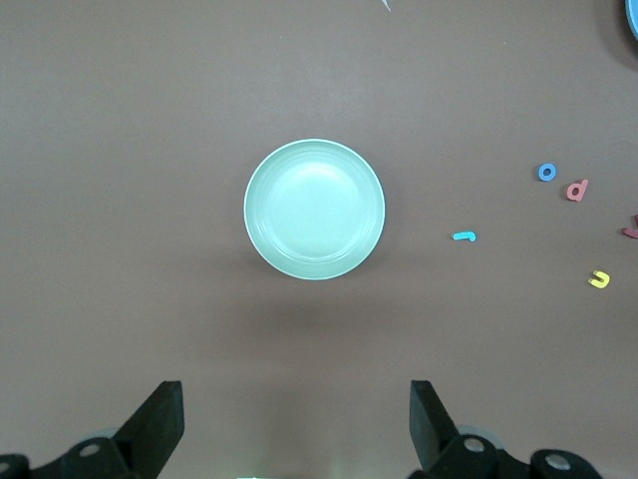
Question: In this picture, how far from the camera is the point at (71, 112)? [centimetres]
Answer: about 53.9 cm

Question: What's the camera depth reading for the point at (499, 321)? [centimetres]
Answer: about 59.5 cm

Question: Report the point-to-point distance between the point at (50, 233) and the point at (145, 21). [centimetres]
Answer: about 33.4 cm

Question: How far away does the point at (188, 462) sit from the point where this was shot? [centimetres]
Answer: about 64.6 cm

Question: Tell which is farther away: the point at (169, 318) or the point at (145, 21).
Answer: the point at (169, 318)

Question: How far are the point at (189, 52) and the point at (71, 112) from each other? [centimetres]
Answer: about 18.9 cm

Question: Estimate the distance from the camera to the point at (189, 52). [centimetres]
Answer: about 52.3 cm

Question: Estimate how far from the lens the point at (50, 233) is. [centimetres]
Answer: about 57.2 cm

